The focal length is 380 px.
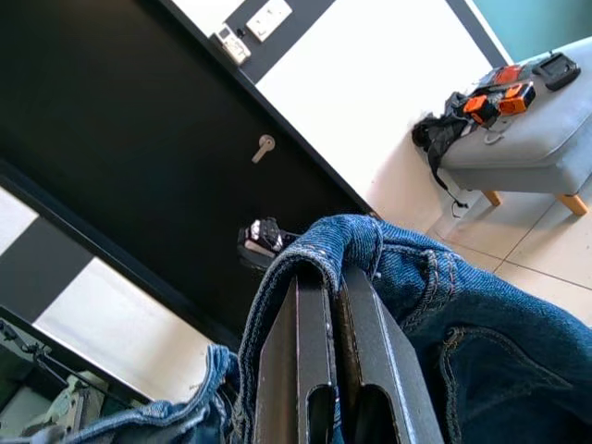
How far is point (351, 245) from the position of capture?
106 mm

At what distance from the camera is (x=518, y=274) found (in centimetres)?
115.8

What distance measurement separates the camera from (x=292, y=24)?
1286 mm

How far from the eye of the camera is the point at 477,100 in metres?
1.211

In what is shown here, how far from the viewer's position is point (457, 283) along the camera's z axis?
4.48 inches

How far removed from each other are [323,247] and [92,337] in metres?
1.465

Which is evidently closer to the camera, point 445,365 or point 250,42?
point 445,365

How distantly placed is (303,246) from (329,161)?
1329mm

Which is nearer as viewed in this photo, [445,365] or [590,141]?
[445,365]

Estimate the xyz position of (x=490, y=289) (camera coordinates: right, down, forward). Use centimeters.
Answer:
(6.0, 2.2, 11.5)

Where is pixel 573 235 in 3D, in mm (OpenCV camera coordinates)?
(831, 54, 1112)

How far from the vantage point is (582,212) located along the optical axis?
1137 mm

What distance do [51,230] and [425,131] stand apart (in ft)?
4.371

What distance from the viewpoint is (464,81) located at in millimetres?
1456

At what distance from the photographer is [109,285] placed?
128.3cm

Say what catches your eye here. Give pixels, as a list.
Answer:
- black door (139,139)

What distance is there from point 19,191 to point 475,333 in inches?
55.28

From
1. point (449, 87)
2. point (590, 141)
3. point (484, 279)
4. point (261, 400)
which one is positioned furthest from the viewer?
point (449, 87)
